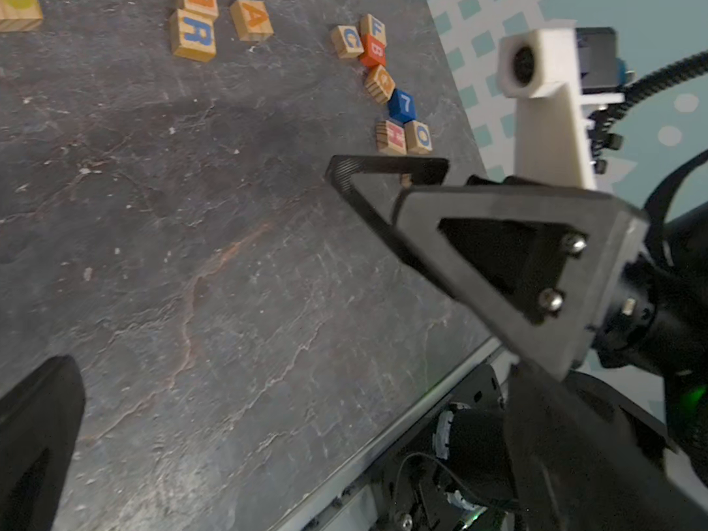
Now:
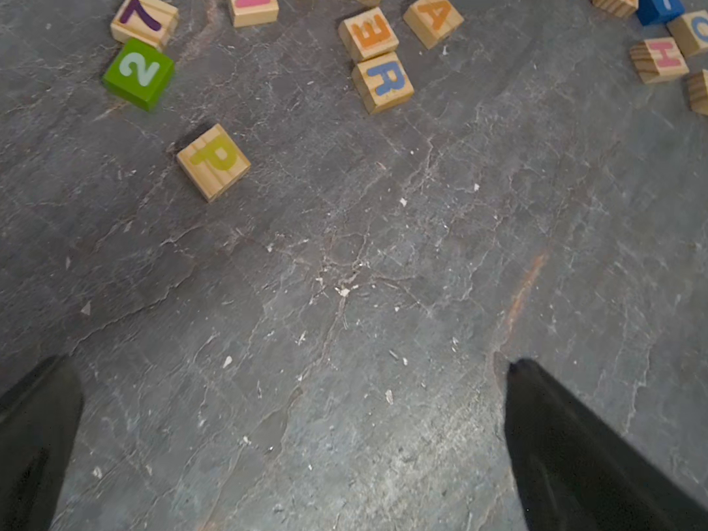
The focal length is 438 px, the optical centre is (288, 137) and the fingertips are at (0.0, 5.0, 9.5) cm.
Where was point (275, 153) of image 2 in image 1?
[71, 32]
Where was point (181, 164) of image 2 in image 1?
out of view
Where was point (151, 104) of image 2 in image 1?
out of view
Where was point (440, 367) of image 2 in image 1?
[147, 268]
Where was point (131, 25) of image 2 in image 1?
out of view
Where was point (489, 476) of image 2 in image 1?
[153, 373]
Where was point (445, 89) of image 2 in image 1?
[240, 73]
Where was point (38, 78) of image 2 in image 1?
out of view
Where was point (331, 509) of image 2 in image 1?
out of view
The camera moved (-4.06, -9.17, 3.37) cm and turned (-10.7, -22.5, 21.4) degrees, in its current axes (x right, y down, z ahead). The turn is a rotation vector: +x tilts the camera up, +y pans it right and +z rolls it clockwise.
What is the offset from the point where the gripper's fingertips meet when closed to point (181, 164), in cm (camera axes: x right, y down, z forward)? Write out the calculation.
Match in image 1: out of view, so can't triangulate
Estimated depth ≈ 24.7 cm
Right of the camera = (x − centre x) × depth / focal length = (181 − 288) × 24.7 / 438 = -6.0 cm
Down from the camera = (y − centre y) × depth / focal length = (164 − 137) × 24.7 / 438 = 1.5 cm
From the fingertips = (right, down, depth) − fingertips = (-6.0, 1.5, 24.7) − (0.0, 5.0, 9.5) = (-6.0, -3.5, 15.2) cm
Would closing now pinch that exact spot? no
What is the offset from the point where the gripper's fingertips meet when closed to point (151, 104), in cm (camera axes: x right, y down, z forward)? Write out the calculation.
Match in image 1: out of view, so can't triangulate
Estimated depth ≈ 25.5 cm
Right of the camera = (x − centre x) × depth / focal length = (151 − 288) × 25.5 / 438 = -8.0 cm
Down from the camera = (y − centre y) × depth / focal length = (104 − 137) × 25.5 / 438 = -1.9 cm
From the fingertips = (right, down, depth) − fingertips = (-8.0, -1.9, 25.5) − (0.0, 5.0, 9.5) = (-8.0, -6.9, 16.0) cm
Would closing now pinch that exact spot? no
